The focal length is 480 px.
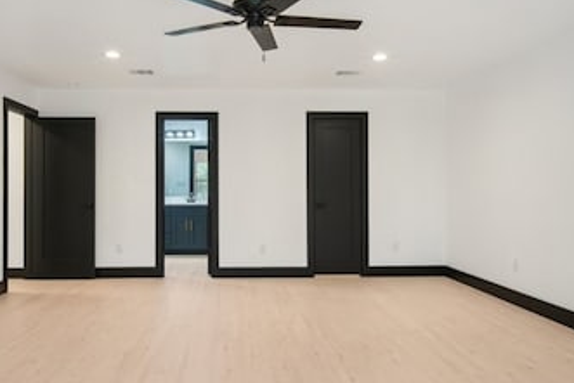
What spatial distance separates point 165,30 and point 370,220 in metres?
4.02

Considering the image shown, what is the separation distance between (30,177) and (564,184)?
20.4ft

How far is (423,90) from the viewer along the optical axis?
702cm

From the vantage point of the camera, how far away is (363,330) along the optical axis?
430cm

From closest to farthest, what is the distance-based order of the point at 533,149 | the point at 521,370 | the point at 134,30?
the point at 521,370 → the point at 134,30 → the point at 533,149

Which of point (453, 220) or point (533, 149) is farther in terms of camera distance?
point (453, 220)

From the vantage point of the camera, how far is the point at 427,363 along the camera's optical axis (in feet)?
11.5

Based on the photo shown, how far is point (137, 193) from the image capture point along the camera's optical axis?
21.5 feet

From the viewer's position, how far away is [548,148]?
15.6 feet

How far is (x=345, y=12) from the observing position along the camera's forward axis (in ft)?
12.7

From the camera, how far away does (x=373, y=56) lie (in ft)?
17.1

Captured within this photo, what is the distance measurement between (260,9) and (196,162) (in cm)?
806

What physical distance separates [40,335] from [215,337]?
1.49m

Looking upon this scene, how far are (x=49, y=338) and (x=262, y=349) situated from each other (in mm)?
1770

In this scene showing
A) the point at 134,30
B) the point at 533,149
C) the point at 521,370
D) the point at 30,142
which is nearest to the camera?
the point at 521,370

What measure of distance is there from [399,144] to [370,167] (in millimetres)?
534

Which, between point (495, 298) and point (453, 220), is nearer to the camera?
point (495, 298)

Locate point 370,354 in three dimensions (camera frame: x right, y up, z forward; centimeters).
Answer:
(60, -121, 365)

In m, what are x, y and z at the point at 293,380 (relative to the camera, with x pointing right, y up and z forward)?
(0.03, -1.21, 3.10)

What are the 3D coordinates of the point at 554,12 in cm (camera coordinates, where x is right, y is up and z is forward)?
(214, 145, 406)

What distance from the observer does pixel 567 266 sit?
4539 mm

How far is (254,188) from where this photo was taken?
22.2 ft

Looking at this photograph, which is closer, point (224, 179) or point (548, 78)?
point (548, 78)
